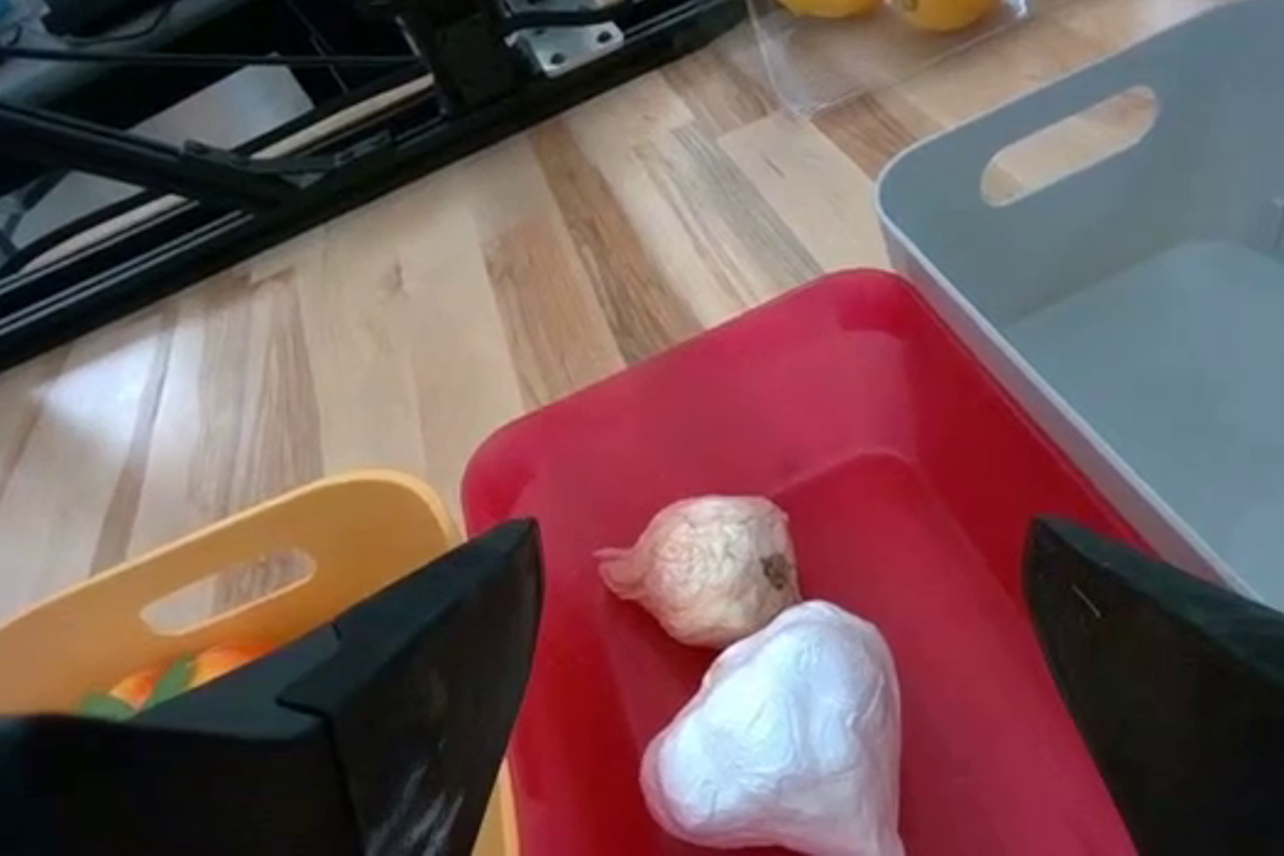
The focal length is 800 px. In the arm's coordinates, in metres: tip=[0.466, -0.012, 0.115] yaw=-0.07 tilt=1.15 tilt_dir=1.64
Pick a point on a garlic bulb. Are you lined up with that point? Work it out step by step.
Garlic bulb: at (705, 571)
Where the gripper would land if lowered vertically: (869, 751)
Offset right in the image ≈ -0.035 m
Offset up in the image ≈ 0.050 m
Image right, in the arm's axes = (cos(yaw), sin(yaw)) = (cos(-0.07), sin(-0.07)) = (0.998, -0.070)
Image up, in the arm's axes = (-sin(yaw), cos(yaw)) = (0.070, 0.998)
Move = offset right × image right + offset up × image up = -0.035 × (0.998, -0.070) + 0.050 × (0.070, 0.998) = (-0.031, 0.052) m
Goal = tip + move = (0.466, -0.012) + (-0.031, 0.052) = (0.435, 0.040) m
Distance to move = √((-0.031)² + 0.052²) = 0.061 m
Lined up (within 0.02 m)? 0.061 ≥ 0.02, so no
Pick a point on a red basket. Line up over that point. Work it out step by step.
Red basket: at (825, 407)
Where the gripper would land if lowered vertically: (869, 751)
Offset right in the image ≈ 0.000 m
Offset up in the image ≈ 0.106 m
Image right, in the arm's axes = (cos(yaw), sin(yaw)) = (cos(-0.07), sin(-0.07)) = (0.998, -0.070)
Image up, in the arm's axes = (-sin(yaw), cos(yaw)) = (0.070, 0.998)
Move = offset right × image right + offset up × image up = 0.000 × (0.998, -0.070) + 0.106 × (0.070, 0.998) = (0.007, 0.106) m
Goal = tip + move = (0.466, -0.012) + (0.007, 0.106) = (0.473, 0.094) m
Distance to move = √(0.007² + 0.106²) = 0.106 m
Lined up before the move (within 0.02 m)? 0.106 ≥ 0.02, so no
